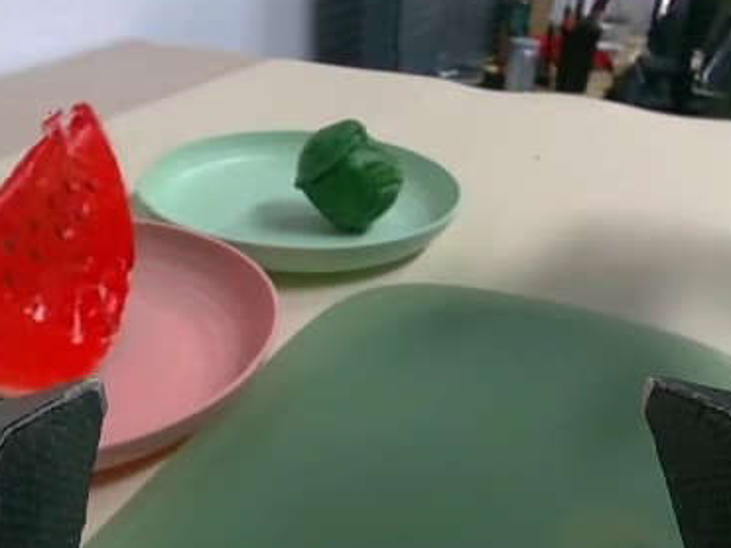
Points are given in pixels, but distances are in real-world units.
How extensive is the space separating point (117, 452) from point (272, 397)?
0.237 feet

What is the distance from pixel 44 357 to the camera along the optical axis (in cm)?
27.6

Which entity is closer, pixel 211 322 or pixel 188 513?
pixel 188 513

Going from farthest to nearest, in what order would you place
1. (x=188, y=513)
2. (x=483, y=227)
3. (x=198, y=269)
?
(x=483, y=227) > (x=198, y=269) > (x=188, y=513)

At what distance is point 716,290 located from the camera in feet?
1.365

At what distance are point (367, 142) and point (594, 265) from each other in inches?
5.56

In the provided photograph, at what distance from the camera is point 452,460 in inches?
10.81

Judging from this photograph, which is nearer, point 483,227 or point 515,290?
point 515,290

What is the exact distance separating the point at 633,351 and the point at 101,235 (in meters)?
0.233

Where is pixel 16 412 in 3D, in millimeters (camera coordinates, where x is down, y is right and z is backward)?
(15, -37, -78)

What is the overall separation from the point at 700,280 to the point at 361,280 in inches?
7.15

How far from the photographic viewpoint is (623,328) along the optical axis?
0.371 meters

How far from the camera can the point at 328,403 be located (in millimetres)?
300

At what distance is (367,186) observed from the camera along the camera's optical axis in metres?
0.433

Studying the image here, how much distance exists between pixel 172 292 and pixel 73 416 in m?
0.283

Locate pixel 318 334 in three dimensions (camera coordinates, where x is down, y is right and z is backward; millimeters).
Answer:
(27, -21, -347)

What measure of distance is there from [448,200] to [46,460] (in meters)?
0.404

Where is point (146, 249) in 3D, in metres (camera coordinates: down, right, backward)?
(-0.012, -0.110, -0.386)

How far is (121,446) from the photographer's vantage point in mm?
245

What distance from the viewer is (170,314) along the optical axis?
349 millimetres

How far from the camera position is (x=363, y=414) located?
0.295 metres

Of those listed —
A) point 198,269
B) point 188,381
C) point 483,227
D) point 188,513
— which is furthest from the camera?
point 483,227

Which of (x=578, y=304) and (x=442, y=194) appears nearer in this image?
(x=578, y=304)
